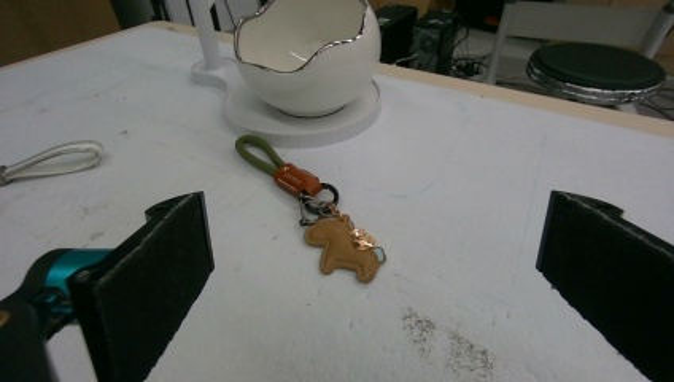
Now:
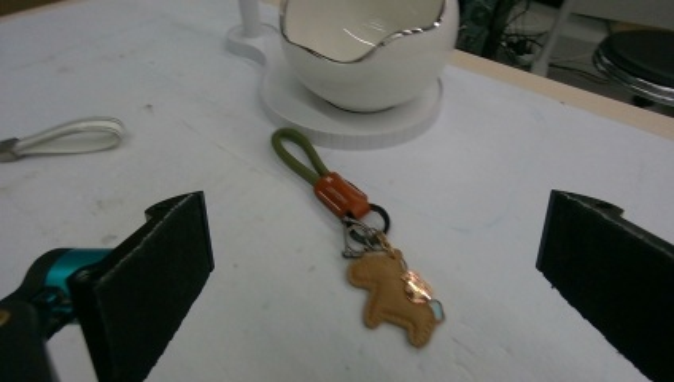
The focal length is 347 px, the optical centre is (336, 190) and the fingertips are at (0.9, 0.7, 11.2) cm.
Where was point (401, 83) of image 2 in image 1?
[340, 86]
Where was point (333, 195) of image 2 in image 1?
[290, 179]
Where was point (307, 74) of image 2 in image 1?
[261, 88]
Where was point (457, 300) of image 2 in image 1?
[396, 246]
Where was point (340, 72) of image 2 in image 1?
[287, 82]
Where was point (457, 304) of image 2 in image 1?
[396, 249]
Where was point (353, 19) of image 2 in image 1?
[297, 44]
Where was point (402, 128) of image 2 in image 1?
[347, 124]
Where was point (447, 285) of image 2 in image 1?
[388, 237]
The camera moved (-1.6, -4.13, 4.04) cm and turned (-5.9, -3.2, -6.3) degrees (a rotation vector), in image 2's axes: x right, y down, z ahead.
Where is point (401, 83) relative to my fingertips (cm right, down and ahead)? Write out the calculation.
In image 1: (340, 86)
Lens distortion: small
With the camera's turn undone = (340, 86) rotated by (5.9, 3.2, 6.3) degrees = (374, 48)
Shift in y = 48 - 83 = -35 px
Pixels from centre = 48 - 190 = -142 px
Depth = (focal length · move down - pixels from centre · move ahead) / shift = (347 · (-4.13) - (-142) · 4.04) / (-35) = (-1433.11 - (-573.68)) / (-35) = -859.43 / (-35) = 24.6 cm
Right of the camera = (x - centre x) · depth / focal length = (401 - 336) · 24.6 / 347 = 4.6 cm
Down from the camera = (y - centre y) · depth / focal length = (83 - 190) · 24.6 / 347 = -7.6 cm
From the fingertips = (right, down, depth) - fingertips = (4.6, -7.6, 24.6) - (0.9, 0.7, 11.2) = (3.7, -8.3, 13.4) cm
Between the fingers? no
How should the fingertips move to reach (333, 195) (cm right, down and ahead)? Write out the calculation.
In image 1: (290, 179)
Lens distortion: small
With the camera's turn undone = (290, 179) rotated by (5.9, 3.2, 6.3) degrees = (313, 139)
Shift in y = 139 - 195 = -56 px
Pixels from centre = 139 - 190 = -51 px
Depth = (focal length · move down - pixels from centre · move ahead) / shift = (347 · (-4.13) - (-51) · 4.04) / (-56) = (-1433.11 - (-206.04)) / (-56) = -1227.07 / (-56) = 21.9 cm
Right of the camera = (x - centre x) · depth / focal length = (333 - 336) · 21.9 / 347 = -0.2 cm
Down from the camera = (y - centre y) · depth / focal length = (195 - 190) · 21.9 / 347 = 0.3 cm
From the fingertips = (right, down, depth) - fingertips = (-0.2, 0.3, 21.9) - (0.9, 0.7, 11.2) = (-1.1, -0.4, 10.7) cm
Between the fingers? no
